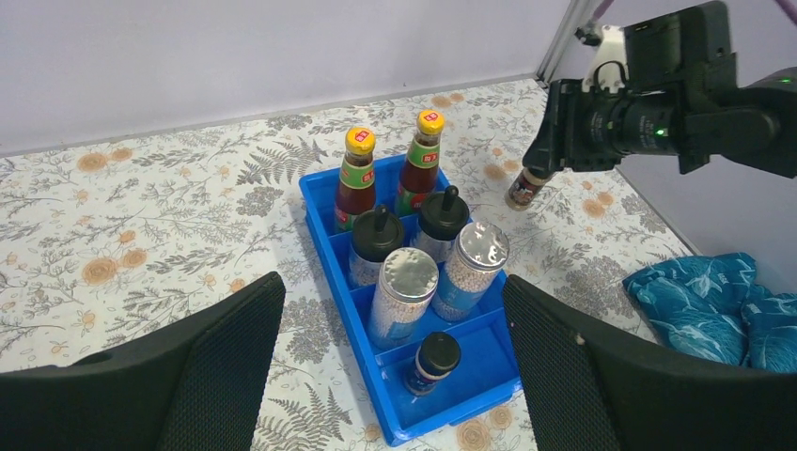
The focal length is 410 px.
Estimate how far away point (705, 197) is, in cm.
69.9
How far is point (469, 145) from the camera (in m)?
0.753
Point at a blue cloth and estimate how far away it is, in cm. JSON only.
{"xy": [718, 317], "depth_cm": 54.1}
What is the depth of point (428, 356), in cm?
39.8
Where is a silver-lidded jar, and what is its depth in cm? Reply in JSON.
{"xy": [408, 274], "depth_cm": 39.5}
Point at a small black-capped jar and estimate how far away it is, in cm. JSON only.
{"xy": [377, 229], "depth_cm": 46.2}
